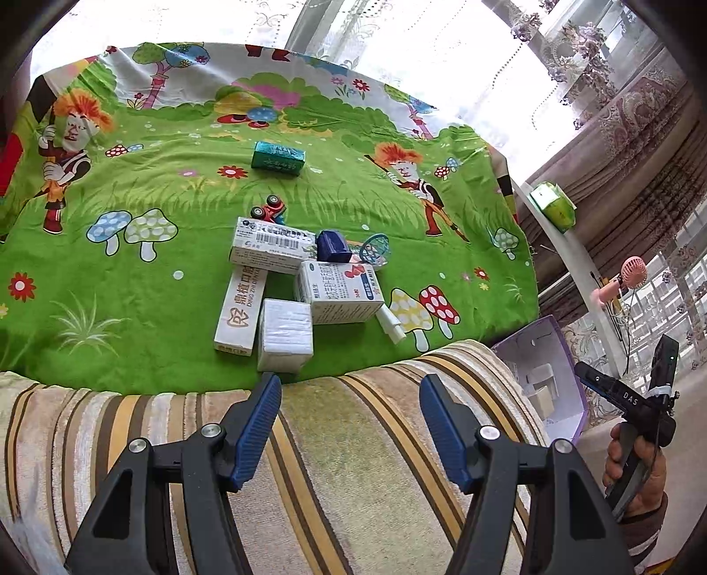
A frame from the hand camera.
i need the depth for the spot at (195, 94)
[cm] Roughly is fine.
I'd say 32 cm.
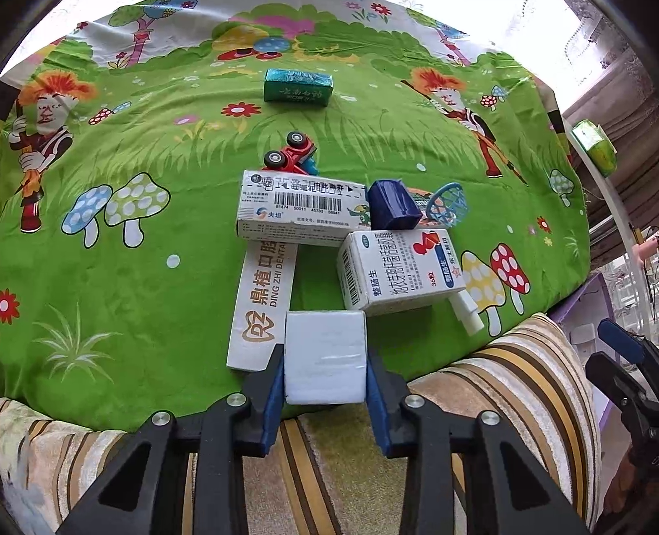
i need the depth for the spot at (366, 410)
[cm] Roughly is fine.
I'd say 12 cm.
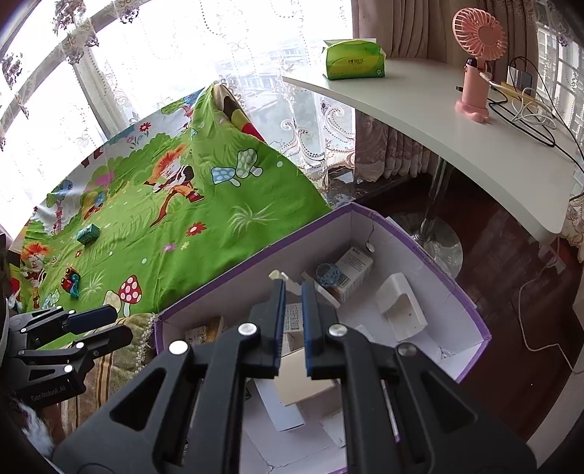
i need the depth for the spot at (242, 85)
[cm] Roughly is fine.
I'd say 60 cm.
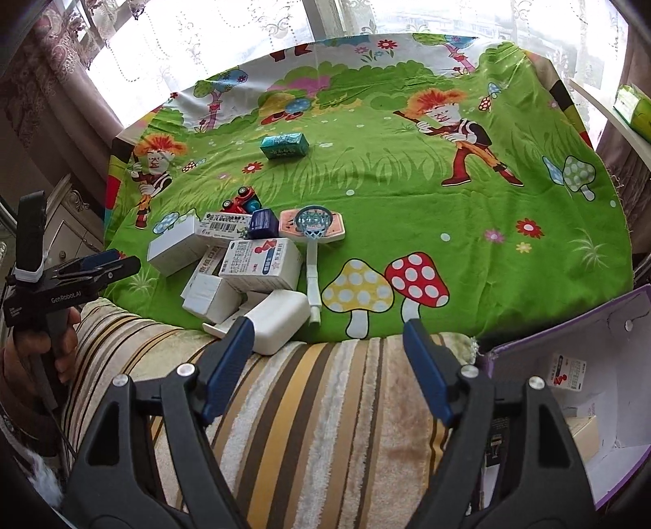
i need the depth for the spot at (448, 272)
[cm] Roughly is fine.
I'd say 21 cm.
